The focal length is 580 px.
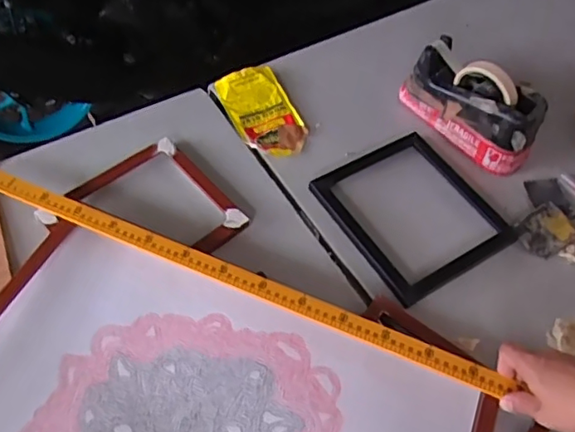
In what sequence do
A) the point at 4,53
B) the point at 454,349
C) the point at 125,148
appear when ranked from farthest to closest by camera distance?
the point at 4,53 → the point at 125,148 → the point at 454,349

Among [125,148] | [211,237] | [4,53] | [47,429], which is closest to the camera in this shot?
[47,429]

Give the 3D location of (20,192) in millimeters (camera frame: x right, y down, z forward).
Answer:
(-336, -30, 728)

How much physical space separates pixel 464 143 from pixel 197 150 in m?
0.385

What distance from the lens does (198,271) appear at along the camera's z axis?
67.8cm

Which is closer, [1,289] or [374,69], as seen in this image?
[1,289]

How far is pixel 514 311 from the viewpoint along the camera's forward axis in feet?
2.327

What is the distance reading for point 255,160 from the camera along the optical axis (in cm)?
82.6

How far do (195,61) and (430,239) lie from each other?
1.146 metres

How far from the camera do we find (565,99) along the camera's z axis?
101.3 cm

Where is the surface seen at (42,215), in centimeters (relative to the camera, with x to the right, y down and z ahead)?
(-31.0, -0.1, 73.2)

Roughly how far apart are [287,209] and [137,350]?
27.0 centimetres

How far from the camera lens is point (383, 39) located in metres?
0.986

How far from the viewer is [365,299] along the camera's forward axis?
27.74 inches

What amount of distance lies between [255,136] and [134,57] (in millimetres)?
925

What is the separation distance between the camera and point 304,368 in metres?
0.636

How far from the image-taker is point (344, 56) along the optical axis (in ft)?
3.077

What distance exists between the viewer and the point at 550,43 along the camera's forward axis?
3.322ft

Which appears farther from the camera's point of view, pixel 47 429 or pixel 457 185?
pixel 457 185

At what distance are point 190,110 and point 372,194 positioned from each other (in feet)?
0.986

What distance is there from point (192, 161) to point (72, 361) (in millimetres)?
307

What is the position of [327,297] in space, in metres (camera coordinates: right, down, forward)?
(0.049, 0.100, 0.709)

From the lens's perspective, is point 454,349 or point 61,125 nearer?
point 454,349
